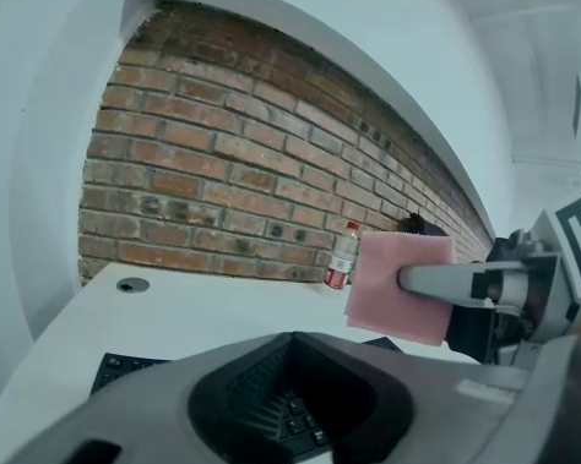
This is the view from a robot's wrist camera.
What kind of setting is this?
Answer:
It is an indoor space with a white desk in front of a brick wall.
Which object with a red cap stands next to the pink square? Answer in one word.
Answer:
Bottle
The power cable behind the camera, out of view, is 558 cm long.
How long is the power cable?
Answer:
The power cable is 558 cm long.
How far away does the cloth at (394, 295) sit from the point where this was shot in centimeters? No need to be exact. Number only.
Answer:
15
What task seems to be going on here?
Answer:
A robot arm seems to be handling a pink cloth, perhaps to wipe the desk.
